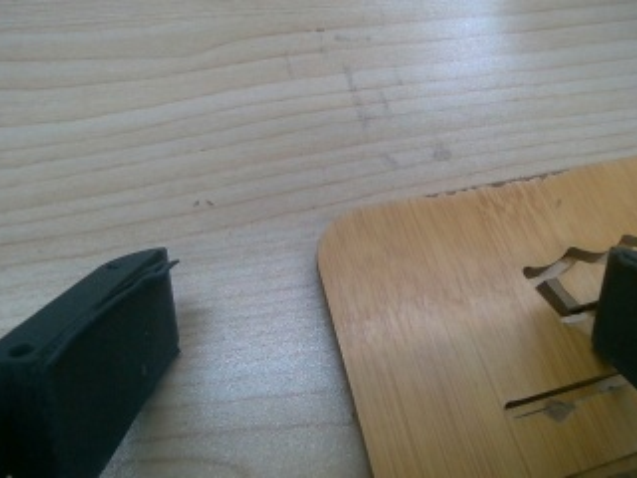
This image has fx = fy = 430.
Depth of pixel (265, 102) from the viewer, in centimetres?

13.4 centimetres

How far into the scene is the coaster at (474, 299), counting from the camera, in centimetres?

9.8 centimetres

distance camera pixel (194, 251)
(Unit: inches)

4.3 inches

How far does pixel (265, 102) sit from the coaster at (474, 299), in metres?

0.085 metres

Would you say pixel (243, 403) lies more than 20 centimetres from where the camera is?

no

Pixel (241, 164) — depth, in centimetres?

12.3 centimetres

